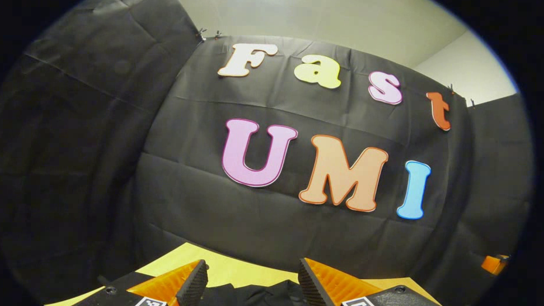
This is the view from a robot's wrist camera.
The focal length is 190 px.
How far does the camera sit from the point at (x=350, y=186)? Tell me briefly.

0.683 m, roughly.

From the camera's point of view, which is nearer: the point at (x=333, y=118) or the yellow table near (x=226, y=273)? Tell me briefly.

That would be the yellow table near (x=226, y=273).

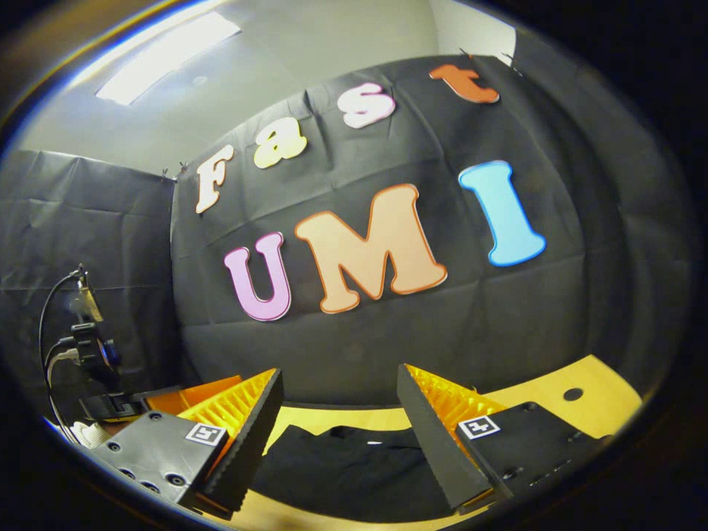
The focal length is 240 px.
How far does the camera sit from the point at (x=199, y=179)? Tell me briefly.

0.852 m, roughly.

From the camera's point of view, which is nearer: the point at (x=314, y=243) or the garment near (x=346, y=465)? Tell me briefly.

That would be the garment near (x=346, y=465).

